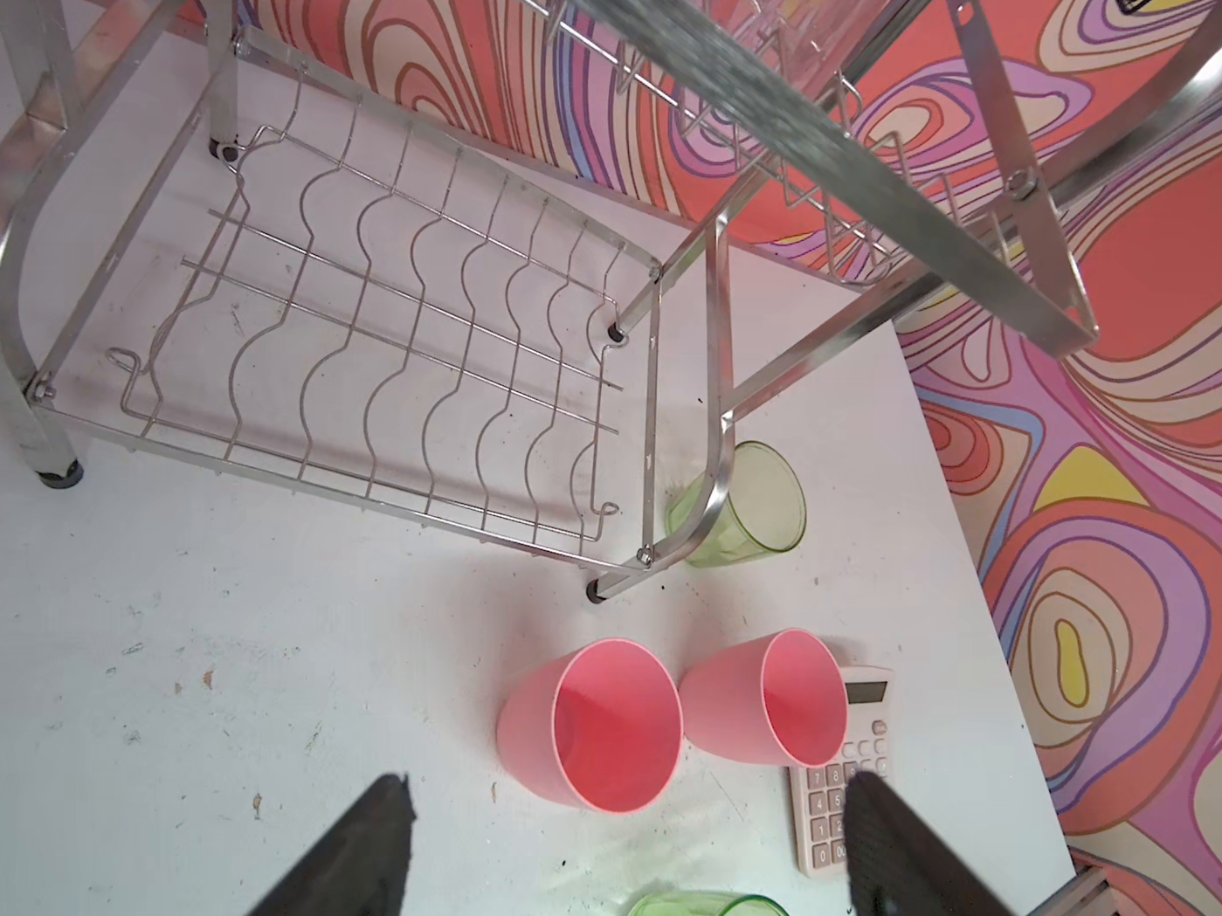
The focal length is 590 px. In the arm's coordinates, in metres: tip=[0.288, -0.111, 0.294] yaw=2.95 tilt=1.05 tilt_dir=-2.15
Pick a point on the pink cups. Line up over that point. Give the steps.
Pink cups: at (594, 724)
Spot straight below the gripper: (325, 806)
Offset right in the picture ≈ 0.146 m
Offset up in the picture ≈ 0.042 m
Picture right, in the arm's axes = (cos(yaw), sin(yaw)) = (cos(2.95), sin(2.95)) = (-0.982, 0.190)
Picture up, in the arm's axes = (-sin(yaw), cos(yaw)) = (-0.190, -0.982)
Move = offset right × picture right + offset up × picture up = 0.146 × (-0.982, 0.190) + 0.042 × (-0.190, -0.982) = (-0.151, -0.014) m
New position = tip + move = (0.288, -0.111) + (-0.151, -0.014) = (0.137, -0.125) m
Length of the move = √((-0.151)² + (-0.014)²) = 0.152 m
Already lined up (within 0.02 m)? 0.152 ≥ 0.02, so no
